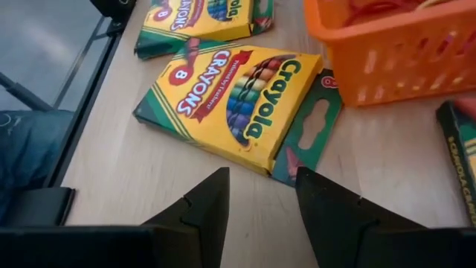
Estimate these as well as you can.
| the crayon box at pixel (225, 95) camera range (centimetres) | 14 |
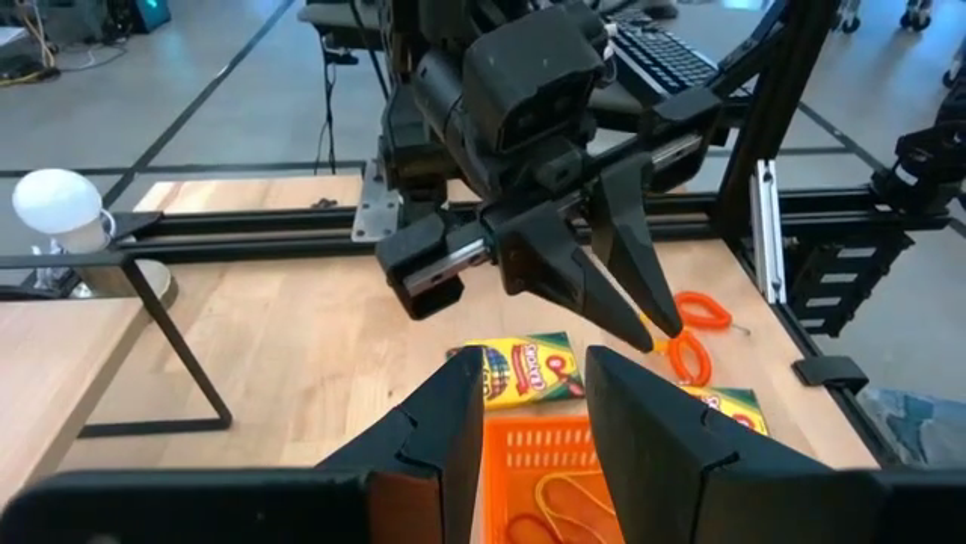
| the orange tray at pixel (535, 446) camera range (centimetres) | 36 |
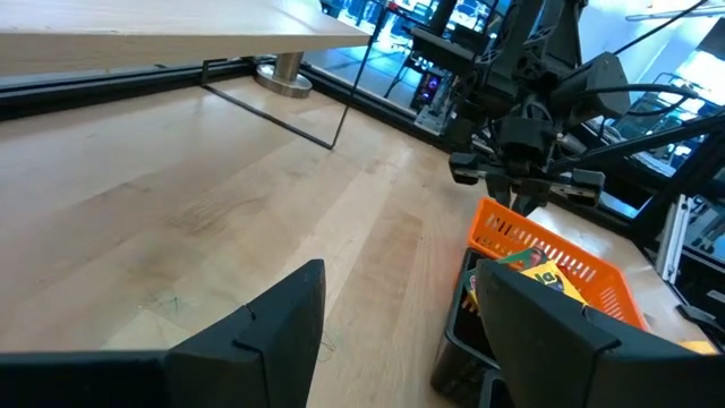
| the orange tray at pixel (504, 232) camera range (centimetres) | 38 |
